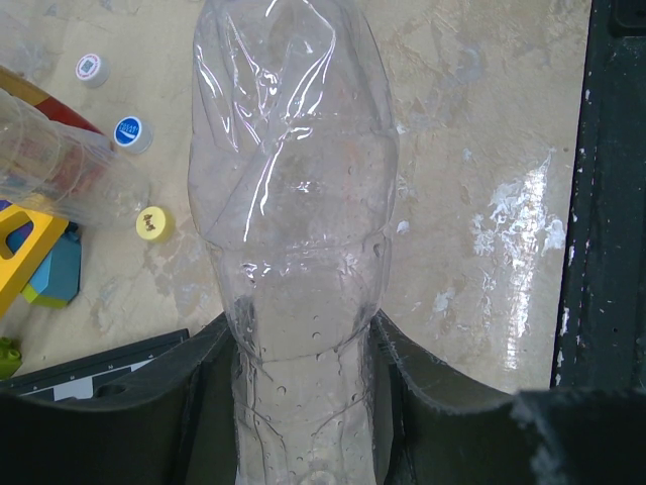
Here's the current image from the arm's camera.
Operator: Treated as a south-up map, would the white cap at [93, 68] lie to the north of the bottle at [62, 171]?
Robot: no
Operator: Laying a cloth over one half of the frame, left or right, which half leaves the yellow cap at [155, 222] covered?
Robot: left
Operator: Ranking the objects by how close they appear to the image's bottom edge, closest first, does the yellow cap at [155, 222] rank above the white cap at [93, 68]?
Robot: yes
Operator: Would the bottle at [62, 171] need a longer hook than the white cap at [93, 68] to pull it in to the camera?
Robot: no
